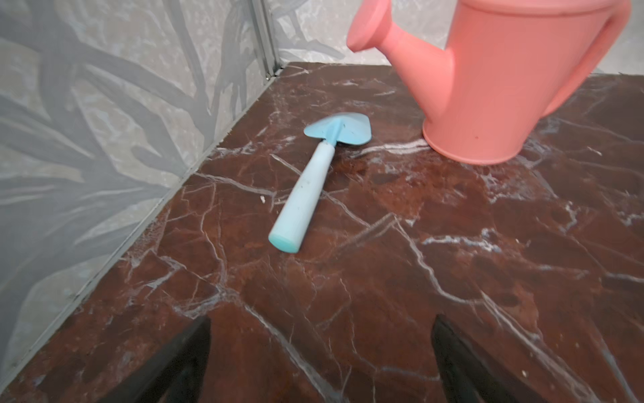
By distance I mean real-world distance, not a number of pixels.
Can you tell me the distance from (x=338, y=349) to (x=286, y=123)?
249mm

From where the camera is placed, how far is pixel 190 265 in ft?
0.620

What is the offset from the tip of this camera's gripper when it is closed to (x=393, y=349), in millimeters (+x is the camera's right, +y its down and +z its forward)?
(46, 35, 46)

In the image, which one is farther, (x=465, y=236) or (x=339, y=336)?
(x=465, y=236)

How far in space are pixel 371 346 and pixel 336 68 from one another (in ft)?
1.244

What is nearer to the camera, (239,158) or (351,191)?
(351,191)

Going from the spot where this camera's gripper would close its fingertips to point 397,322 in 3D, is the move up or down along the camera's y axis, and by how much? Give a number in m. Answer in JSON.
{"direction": "down", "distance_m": 0.024}

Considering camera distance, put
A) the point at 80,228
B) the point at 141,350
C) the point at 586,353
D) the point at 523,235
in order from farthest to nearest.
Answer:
the point at 80,228 > the point at 523,235 > the point at 141,350 > the point at 586,353

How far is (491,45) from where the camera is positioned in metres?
0.157

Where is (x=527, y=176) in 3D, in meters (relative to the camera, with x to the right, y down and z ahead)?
(0.190, -0.021, 0.208)

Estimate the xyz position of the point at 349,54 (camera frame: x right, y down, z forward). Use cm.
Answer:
(5.2, -24.9, 41.3)

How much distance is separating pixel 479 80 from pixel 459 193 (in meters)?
0.086

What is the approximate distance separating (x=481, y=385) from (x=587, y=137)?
29.9 centimetres

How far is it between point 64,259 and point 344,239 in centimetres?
27.8

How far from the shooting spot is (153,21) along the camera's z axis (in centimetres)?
26.3

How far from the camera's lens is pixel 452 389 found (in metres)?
0.081

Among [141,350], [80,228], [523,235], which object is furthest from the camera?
[80,228]

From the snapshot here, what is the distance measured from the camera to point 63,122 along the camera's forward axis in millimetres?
209

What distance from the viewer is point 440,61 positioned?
0.180 m

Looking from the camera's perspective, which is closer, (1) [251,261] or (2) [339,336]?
(2) [339,336]

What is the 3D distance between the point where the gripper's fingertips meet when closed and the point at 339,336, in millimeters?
63

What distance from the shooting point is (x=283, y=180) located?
0.237 m

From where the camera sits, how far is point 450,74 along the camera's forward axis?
0.183m

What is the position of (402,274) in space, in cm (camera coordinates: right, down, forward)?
(6.1, 5.1, 16.7)

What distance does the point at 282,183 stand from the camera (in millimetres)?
234

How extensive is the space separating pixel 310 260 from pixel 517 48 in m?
0.200

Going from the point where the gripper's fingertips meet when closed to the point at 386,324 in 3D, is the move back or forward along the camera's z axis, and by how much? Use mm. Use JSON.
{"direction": "forward", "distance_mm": 54}
